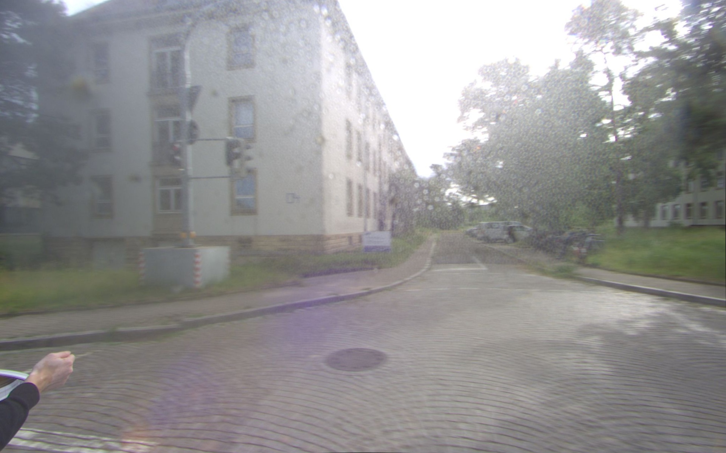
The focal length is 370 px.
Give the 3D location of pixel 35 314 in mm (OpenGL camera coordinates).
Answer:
(-5882, -1401, -6662)

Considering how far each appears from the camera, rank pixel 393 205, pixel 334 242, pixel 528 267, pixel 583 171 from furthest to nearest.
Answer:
1. pixel 393 205
2. pixel 583 171
3. pixel 334 242
4. pixel 528 267

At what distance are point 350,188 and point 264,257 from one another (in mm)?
7571

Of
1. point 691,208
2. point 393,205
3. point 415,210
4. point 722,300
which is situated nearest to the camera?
point 722,300

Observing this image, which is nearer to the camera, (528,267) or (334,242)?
(528,267)

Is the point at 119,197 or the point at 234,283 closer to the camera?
the point at 234,283

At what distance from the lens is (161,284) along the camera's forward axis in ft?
27.2

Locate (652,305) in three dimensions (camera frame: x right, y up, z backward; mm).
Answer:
(5556, -1332, -7139)

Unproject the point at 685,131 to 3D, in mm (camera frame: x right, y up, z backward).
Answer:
(7058, 2150, -8142)

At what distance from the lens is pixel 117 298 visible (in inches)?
293

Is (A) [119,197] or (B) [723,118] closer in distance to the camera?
(B) [723,118]

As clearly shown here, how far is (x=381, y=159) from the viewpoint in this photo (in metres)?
35.1

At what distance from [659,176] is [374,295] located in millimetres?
50857

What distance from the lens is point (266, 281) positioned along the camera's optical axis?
9358 mm

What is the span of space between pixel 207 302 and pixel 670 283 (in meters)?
11.0

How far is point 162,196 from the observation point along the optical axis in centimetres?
2033

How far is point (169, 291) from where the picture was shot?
8013 mm

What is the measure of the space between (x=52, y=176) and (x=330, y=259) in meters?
13.4

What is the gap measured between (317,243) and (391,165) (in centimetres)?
2561

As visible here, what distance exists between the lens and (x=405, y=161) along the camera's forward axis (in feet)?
193

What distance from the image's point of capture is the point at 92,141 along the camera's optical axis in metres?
20.3

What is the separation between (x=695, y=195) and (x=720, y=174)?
4.84m

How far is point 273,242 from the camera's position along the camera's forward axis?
18.3m
